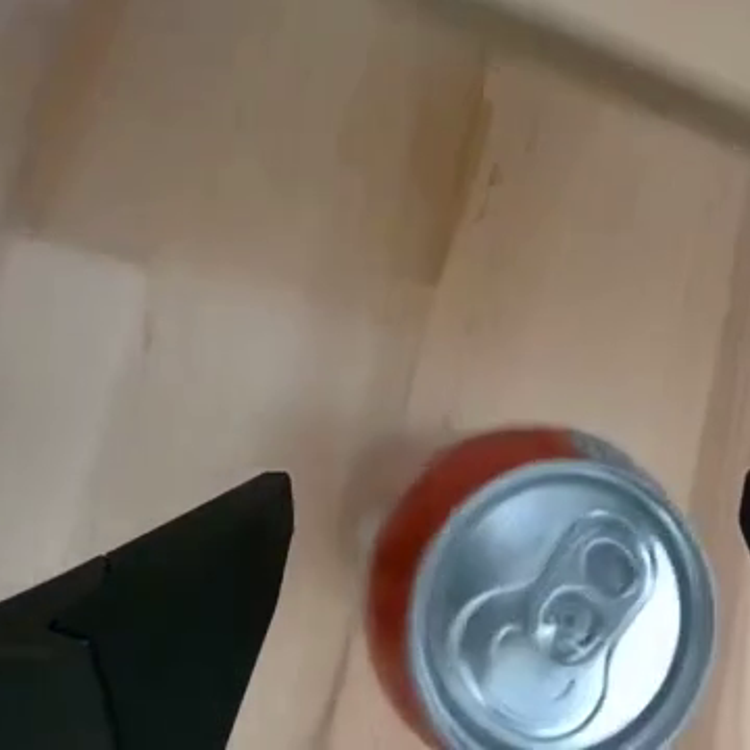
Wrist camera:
**I need the offset from my fingertips to the can seen at (542, 617) along my own left/right, up/down and forward/back axes. Report lengths in m.**
0.003 m right, 0.021 m down and 0.005 m back to get there.

